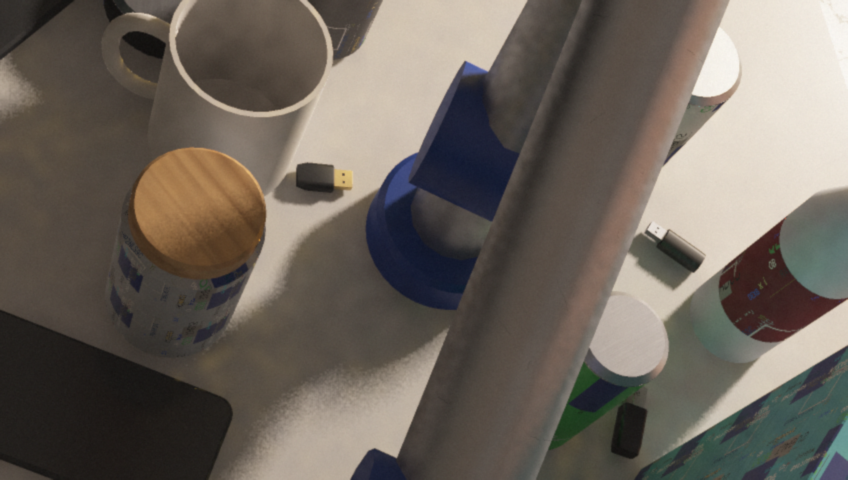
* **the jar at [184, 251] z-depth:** 66 cm
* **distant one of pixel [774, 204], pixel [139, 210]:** pixel [774, 204]
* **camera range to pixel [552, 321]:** 54 cm
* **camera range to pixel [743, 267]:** 82 cm
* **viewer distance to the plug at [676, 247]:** 89 cm
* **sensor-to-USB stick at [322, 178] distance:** 84 cm
